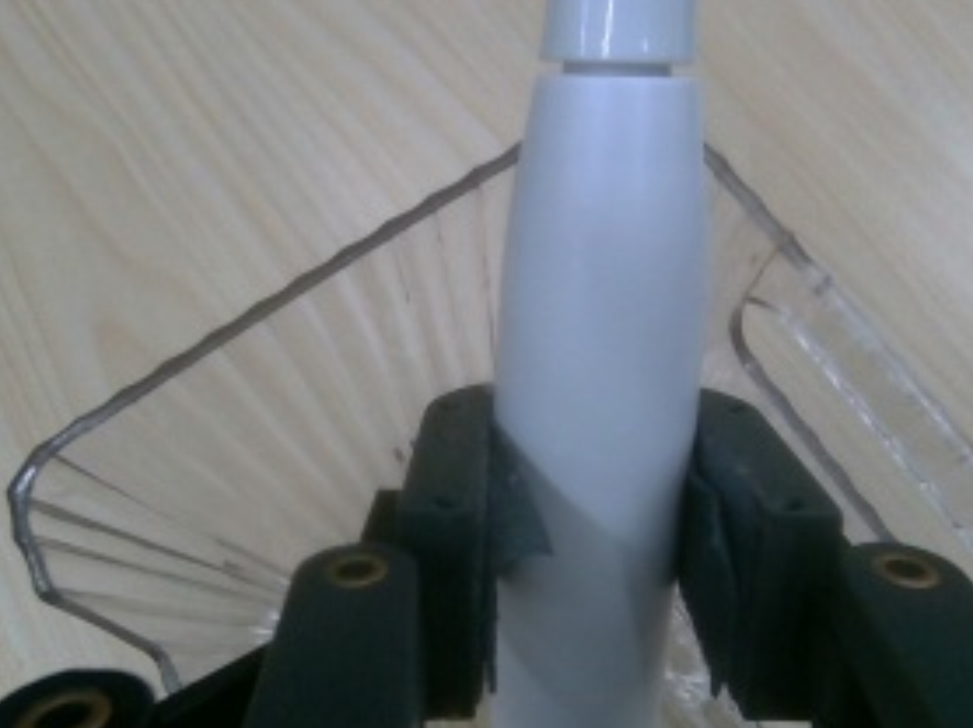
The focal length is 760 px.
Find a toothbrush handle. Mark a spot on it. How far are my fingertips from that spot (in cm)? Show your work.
Where the fingertips would meet: pixel (573, 439), depth ≈ 11.2 cm
Toothbrush handle: pixel (600, 327), depth ≈ 8.2 cm
Ahead = object depth - fingertip depth = 8.2 - 11.2 = -3.0 cm
Right of the fingertips ≈ 0.1 cm
Down from the fingertips ≈ -1.4 cm
Straight-line distance = sqrt(ahead^2 + right^2 + down^2) = sqrt((-3.0)^2 + 0.1^2 + (-1.4)^2) = 3.3 cm
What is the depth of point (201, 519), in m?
0.19
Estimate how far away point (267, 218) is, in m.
0.22
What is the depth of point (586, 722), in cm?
9.5
